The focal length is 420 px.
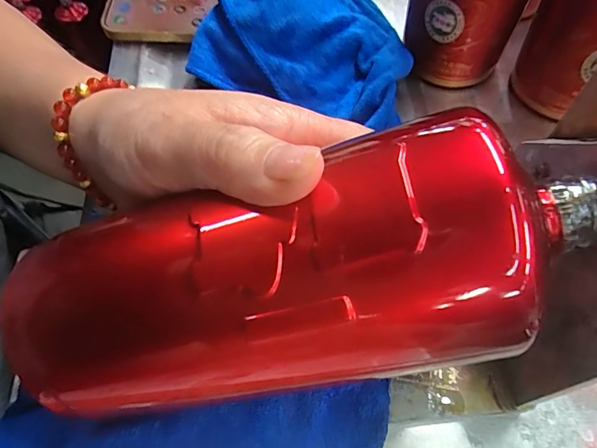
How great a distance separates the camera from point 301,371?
14.1 centimetres

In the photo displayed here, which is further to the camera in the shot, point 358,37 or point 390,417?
point 358,37

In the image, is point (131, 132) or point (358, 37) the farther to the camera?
point (358, 37)

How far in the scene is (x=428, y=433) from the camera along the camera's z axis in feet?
0.656

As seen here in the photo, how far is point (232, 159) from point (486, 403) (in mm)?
172

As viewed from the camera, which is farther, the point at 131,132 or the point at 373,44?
the point at 373,44

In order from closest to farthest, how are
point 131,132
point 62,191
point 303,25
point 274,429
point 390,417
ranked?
1. point 131,132
2. point 274,429
3. point 390,417
4. point 303,25
5. point 62,191

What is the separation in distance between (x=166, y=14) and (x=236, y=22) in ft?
0.265

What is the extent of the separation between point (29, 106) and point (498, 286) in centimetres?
22.1

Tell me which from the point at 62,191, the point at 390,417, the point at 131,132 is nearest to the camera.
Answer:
the point at 131,132

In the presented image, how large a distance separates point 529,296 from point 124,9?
0.364m

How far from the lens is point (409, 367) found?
5.35 inches

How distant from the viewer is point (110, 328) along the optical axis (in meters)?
0.146

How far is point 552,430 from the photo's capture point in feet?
0.646

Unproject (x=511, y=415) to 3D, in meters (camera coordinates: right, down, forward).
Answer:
(0.110, 0.099, 0.201)

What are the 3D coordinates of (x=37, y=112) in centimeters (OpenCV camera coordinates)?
(-12.1, -5.1, 21.3)

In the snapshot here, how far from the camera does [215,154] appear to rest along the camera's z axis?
12.3 centimetres

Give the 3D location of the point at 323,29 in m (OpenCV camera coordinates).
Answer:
(0.019, -0.132, 0.306)

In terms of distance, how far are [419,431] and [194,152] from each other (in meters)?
0.172

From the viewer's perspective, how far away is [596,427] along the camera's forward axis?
7.71 inches

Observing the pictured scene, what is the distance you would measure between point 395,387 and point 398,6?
33.9 centimetres

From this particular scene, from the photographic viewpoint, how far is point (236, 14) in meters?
0.310

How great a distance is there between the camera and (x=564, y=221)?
13.1 cm
